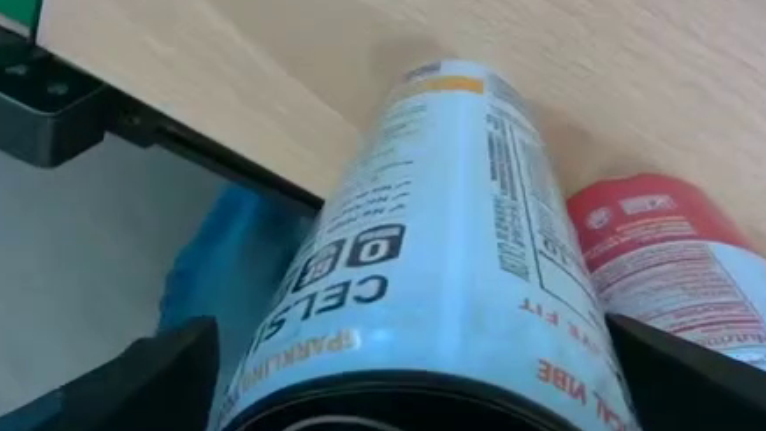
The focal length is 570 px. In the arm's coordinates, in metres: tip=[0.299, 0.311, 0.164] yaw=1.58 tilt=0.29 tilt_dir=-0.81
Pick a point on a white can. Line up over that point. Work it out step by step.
White can: at (441, 306)
Spot straight below the gripper: (426, 350)
Offset right in the image ~ 0.003 m
Offset up in the image ~ 0.026 m
Image right, in the arm's axes = (cos(yaw), sin(yaw)) = (cos(1.58), sin(1.58)) = (-0.009, 1.000)
Image up, in the arm's axes = (-sin(yaw), cos(yaw)) = (-1.000, -0.009)
Move = offset right * image right + offset up * image up = 0.003 * (-0.009, 1.000) + 0.026 * (-1.000, -0.009) = (-0.026, 0.003) m
Target = tip + move = (0.299, 0.311) + (-0.026, 0.003) = (0.273, 0.314) m
Distance to move = sqrt((-0.026)**2 + 0.003**2) = 0.026 m
Already lined up (within 0.02 m)? 0.026 >= 0.02, so no
